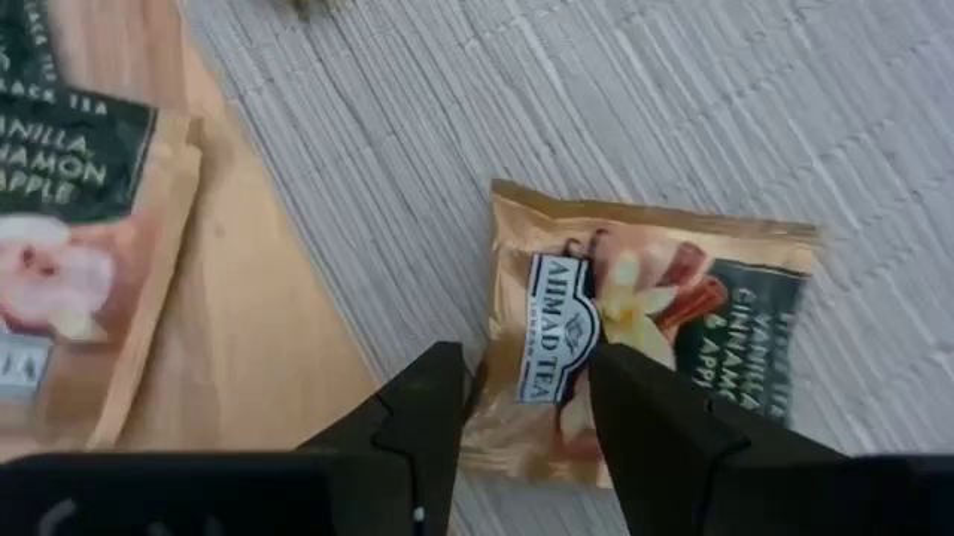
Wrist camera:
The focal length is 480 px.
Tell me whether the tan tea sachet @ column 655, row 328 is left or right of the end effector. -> right
